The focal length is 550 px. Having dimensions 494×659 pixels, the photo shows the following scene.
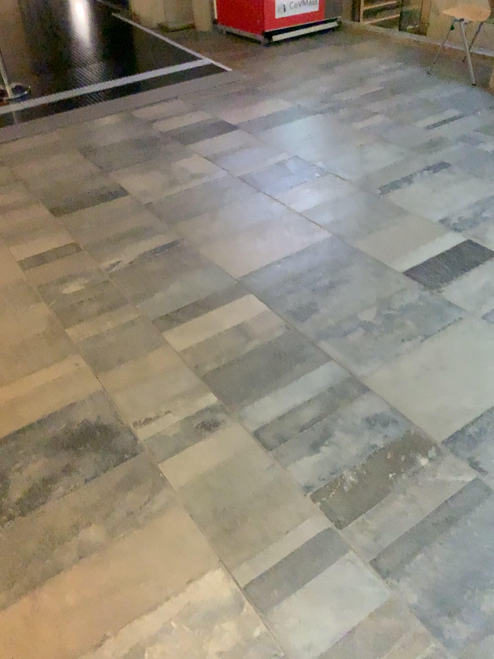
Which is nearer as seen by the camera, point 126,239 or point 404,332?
point 404,332

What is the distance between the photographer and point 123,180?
3.37m

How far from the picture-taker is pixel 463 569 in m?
1.41

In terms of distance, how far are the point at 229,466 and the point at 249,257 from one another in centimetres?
119

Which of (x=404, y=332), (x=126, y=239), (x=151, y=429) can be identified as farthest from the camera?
(x=126, y=239)

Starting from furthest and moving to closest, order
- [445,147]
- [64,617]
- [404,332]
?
[445,147]
[404,332]
[64,617]

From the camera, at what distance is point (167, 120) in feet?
13.7

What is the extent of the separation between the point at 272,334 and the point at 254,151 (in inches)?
72.6

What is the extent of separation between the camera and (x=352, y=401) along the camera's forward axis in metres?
1.88

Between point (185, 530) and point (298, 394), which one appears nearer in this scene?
point (185, 530)

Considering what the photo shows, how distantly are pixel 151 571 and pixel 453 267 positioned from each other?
178 centimetres

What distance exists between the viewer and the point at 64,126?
4.20m

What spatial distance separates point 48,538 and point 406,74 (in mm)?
4737

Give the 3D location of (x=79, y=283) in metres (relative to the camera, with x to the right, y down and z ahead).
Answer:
(-0.77, -0.18, 2.53)

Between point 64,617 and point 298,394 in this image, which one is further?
point 298,394

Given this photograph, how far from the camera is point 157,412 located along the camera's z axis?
1892 millimetres

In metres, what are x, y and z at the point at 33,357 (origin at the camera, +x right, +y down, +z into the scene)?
(-0.83, 0.14, 2.15)

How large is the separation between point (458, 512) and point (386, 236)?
1506 millimetres

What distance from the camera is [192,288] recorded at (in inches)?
96.5

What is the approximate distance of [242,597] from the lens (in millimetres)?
1386

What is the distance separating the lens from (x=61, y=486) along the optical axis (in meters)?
1.67

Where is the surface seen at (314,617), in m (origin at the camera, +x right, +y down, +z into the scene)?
(0.17, 0.72, 1.34)

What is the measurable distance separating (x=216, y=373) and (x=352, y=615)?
94 cm
